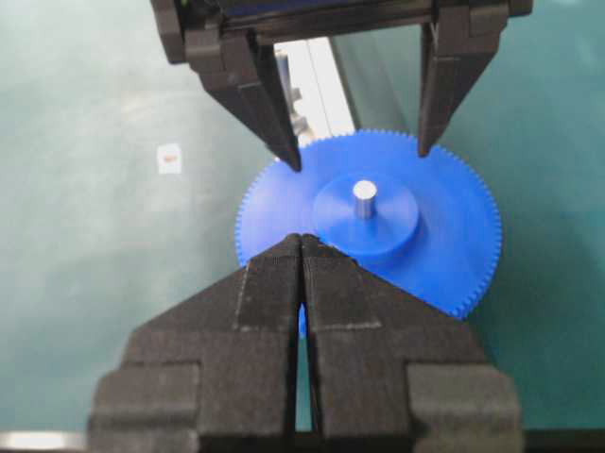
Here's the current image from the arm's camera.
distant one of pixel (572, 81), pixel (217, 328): pixel (572, 81)
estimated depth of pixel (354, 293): 4.3 inches
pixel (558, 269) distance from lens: 14.4 inches
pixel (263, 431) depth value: 3.0 inches
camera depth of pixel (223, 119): 18.7 inches
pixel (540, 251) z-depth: 14.8 inches
